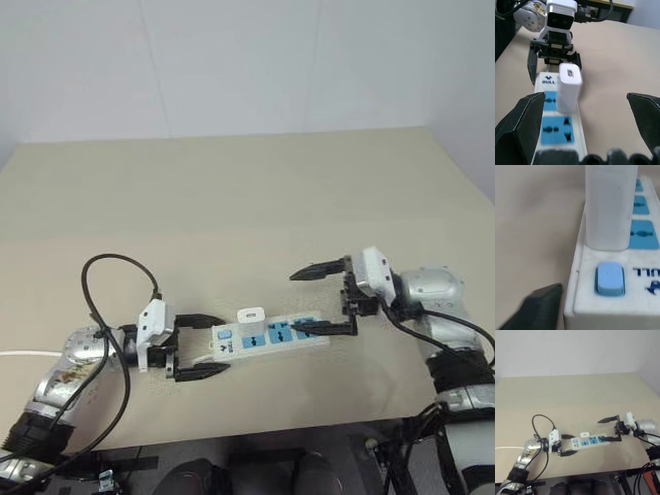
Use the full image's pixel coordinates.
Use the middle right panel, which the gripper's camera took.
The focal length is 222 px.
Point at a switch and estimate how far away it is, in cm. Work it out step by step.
Location: (609, 279)
Edges: (595, 279), (624, 279)
Apparent span = 624 - 595 = 29 px
Physical span ≈ 1.3 cm
Depth = focal length · physical span / apparent span = 222 · 1.3 / 29 = 10.0 cm
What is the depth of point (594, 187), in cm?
9.7
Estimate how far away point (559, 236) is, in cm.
17.8
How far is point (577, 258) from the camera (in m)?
0.11
